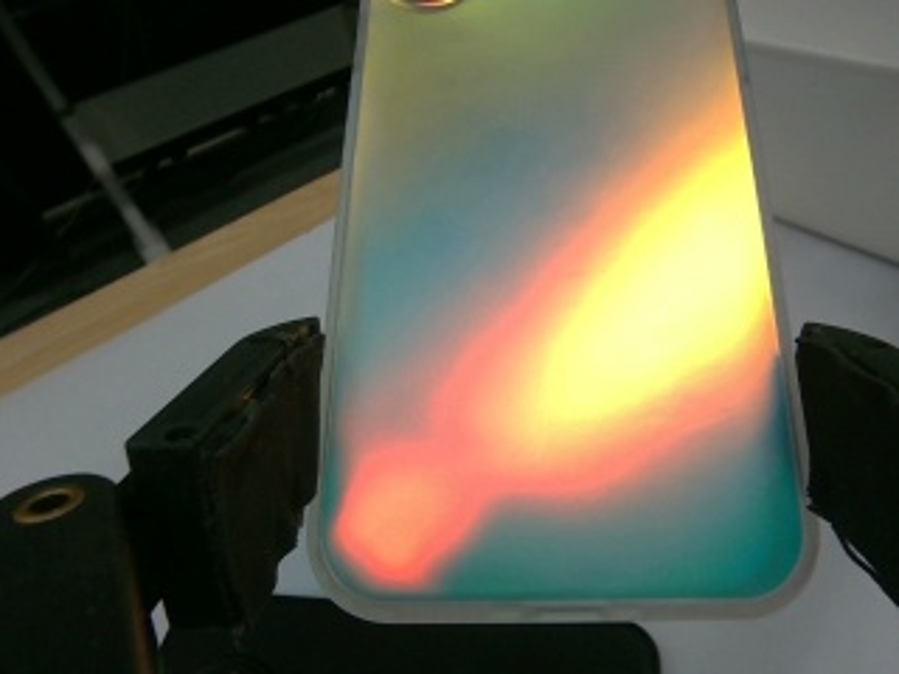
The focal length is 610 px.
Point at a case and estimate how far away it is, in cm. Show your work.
Location: (566, 307)
Opposite edges: (332, 301), (779, 301)
Apparent size = 779 - 332 = 447 px
Actual size ~ 7.8 cm
Depth = focal length * actual size / apparent size = 610 * 7.8 / 447 = 10.6 cm
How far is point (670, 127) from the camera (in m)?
0.119
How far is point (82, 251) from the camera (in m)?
1.664
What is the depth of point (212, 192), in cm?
180.5
